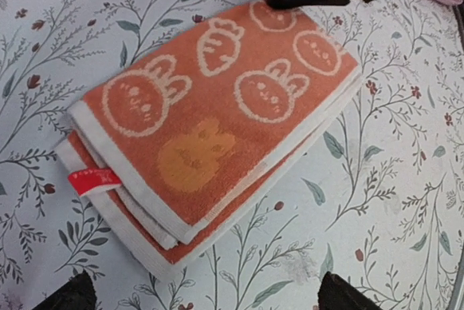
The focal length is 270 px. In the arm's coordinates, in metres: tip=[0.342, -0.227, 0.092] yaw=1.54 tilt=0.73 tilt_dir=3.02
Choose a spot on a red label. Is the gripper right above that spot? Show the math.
Red label: at (91, 180)
Going straight down, the gripper lands at: (197, 265)
Error right in the picture ~ -0.074 m
Error up in the picture ~ 0.056 m
Picture right, in the arm's axes = (cos(yaw), sin(yaw)) = (cos(1.54), sin(1.54)) = (0.031, 1.000)
Picture up, in the arm's axes = (-sin(yaw), cos(yaw)) = (-1.000, 0.031)
Move = error right * picture right + error up * picture up = -0.074 * (0.031, 1.000) + 0.056 * (-1.000, 0.031) = (-0.058, -0.072) m
Target = tip + move = (0.342, -0.227) + (-0.058, -0.072) = (0.284, -0.299) m
Length of the move = sqrt((-0.058)**2 + (-0.072)**2) = 0.092 m
Lined up (within 0.02 m)? 0.092 >= 0.02, so no
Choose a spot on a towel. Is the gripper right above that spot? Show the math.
Towel: at (201, 126)
Going straight down, the gripper lands at: (197, 265)
Error right in the picture ~ 0.002 m
Error up in the picture ~ 0.097 m
Picture right, in the arm's axes = (cos(yaw), sin(yaw)) = (cos(1.54), sin(1.54)) = (0.031, 1.000)
Picture up, in the arm's axes = (-sin(yaw), cos(yaw)) = (-1.000, 0.031)
Move = error right * picture right + error up * picture up = 0.002 * (0.031, 1.000) + 0.097 * (-1.000, 0.031) = (-0.097, 0.005) m
Target = tip + move = (0.342, -0.227) + (-0.097, 0.005) = (0.245, -0.222) m
Length of the move = sqrt((-0.097)**2 + 0.005**2) = 0.097 m
Lined up (within 0.02 m)? 0.097 >= 0.02, so no
